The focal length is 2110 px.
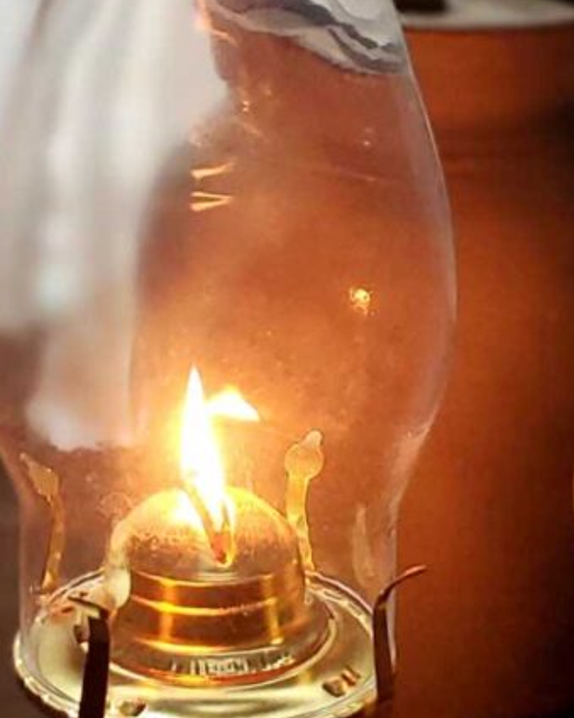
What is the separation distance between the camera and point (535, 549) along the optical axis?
49cm

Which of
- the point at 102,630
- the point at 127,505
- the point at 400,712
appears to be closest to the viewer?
the point at 102,630

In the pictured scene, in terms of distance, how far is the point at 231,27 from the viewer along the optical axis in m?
0.42

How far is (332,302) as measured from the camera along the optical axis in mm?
431

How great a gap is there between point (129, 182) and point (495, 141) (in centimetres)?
45

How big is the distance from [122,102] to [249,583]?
1.76 feet

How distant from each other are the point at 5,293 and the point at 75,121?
40cm

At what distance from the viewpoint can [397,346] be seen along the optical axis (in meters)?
0.42

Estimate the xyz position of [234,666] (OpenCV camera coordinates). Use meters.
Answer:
(-0.01, 0.05, 0.37)

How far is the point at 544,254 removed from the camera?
48cm

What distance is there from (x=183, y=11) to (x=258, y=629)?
0.52 feet

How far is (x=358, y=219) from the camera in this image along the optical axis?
43 centimetres

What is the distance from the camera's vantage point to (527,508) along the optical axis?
1.61ft

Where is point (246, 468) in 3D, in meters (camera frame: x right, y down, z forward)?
(-0.01, 0.02, 0.43)

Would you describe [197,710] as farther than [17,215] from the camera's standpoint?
No

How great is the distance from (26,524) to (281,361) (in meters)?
0.06

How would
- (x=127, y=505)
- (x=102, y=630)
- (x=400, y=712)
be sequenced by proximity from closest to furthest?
(x=102, y=630) < (x=127, y=505) < (x=400, y=712)

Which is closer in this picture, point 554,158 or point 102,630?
point 102,630

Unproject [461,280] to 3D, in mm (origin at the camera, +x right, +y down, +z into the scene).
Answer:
(39, -18, 478)

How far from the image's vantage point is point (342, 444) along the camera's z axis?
433mm

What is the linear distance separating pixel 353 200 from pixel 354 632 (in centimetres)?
9

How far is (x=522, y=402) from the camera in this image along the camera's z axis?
49 cm

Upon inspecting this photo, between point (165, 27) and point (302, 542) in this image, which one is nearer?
point (302, 542)
